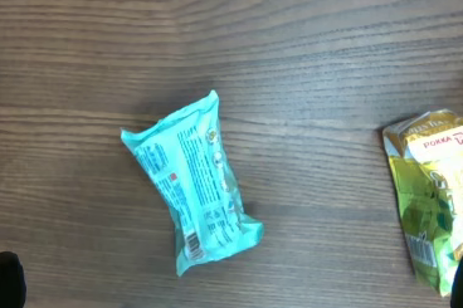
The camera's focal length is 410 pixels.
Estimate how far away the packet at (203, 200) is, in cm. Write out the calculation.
Actual span ≈ 11.9 cm
Opposite edges: (168, 115), (227, 257)
Span in pixels = sqrt((227 - 168)^2 + (257 - 115)^2) = 154 px
Distance from the camera = focal length * actual span / span in pixels = 410 * 11.9 / 154 = 31.7 cm
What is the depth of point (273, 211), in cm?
34.4
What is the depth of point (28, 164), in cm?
34.7
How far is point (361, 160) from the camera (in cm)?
34.3
